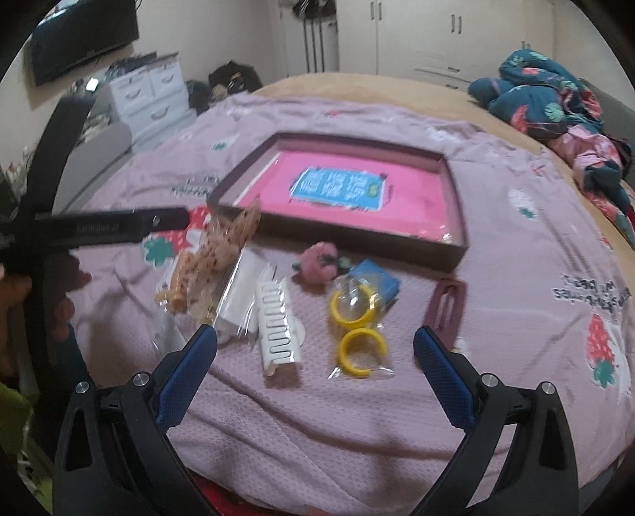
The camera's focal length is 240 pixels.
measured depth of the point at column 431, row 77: 172.9 centimetres
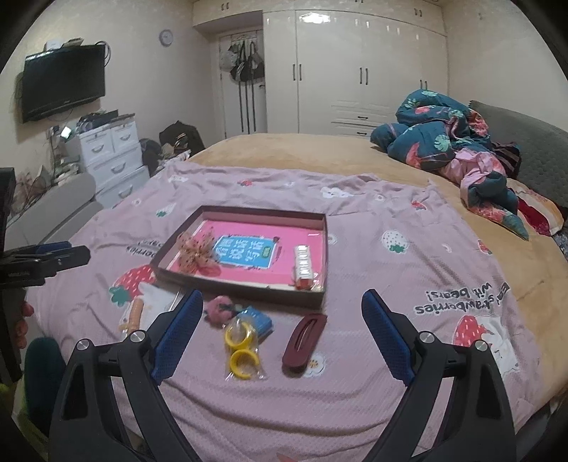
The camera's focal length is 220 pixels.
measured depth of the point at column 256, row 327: 25.8 centimetres
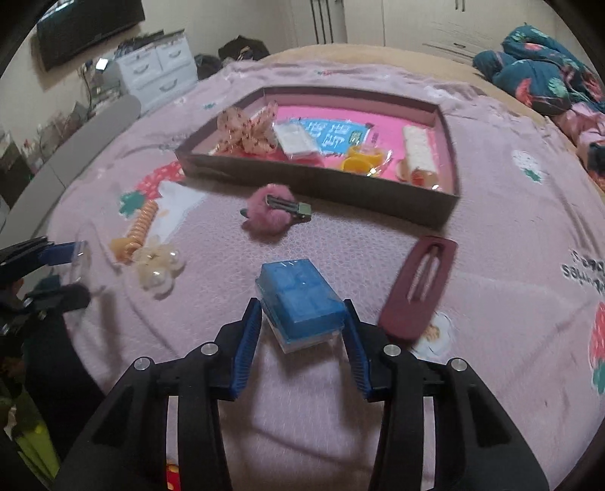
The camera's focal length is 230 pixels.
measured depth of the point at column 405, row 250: 16.4 centimetres
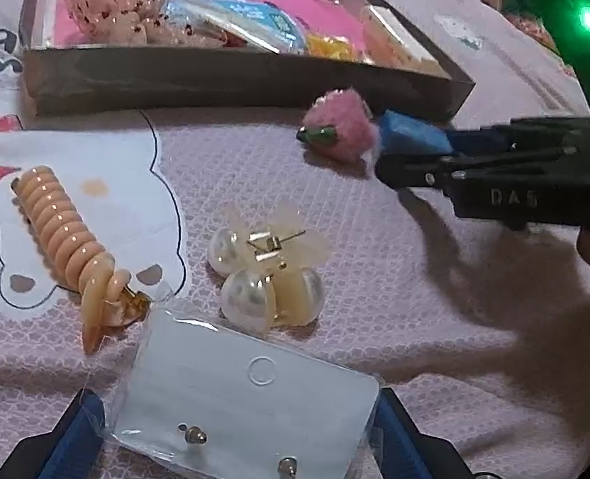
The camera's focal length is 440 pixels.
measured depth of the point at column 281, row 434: 10.1 centimetres
